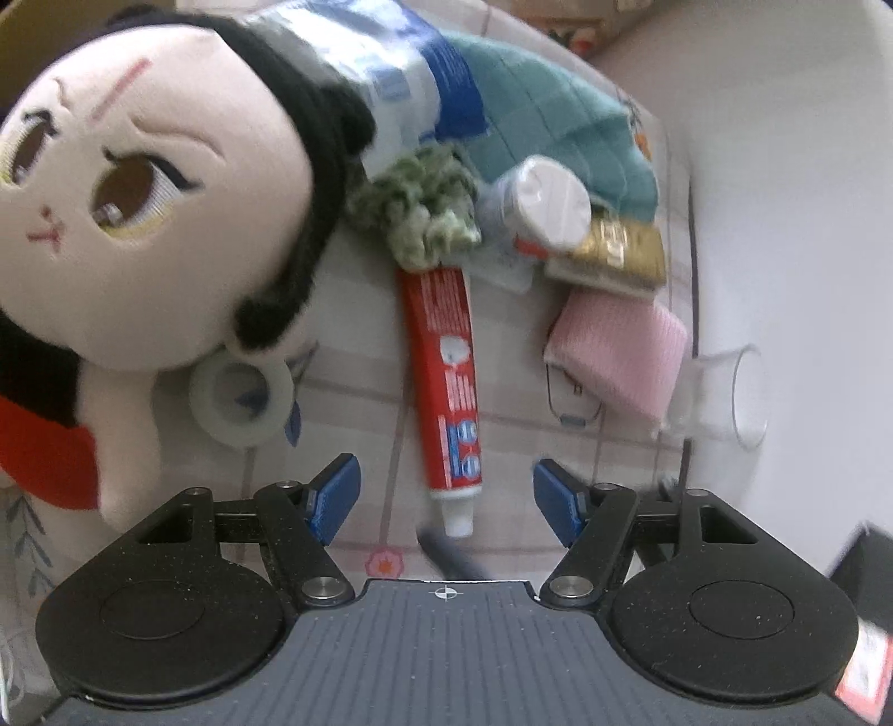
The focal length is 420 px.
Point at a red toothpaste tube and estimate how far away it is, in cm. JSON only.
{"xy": [435, 298], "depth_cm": 20.1}
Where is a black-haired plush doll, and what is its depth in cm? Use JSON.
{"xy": [172, 167], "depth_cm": 7.8}
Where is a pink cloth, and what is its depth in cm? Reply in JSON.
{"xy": [624, 349], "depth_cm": 23.9}
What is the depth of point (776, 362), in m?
0.264
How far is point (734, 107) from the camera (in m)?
0.301
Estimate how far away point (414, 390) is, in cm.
20.9
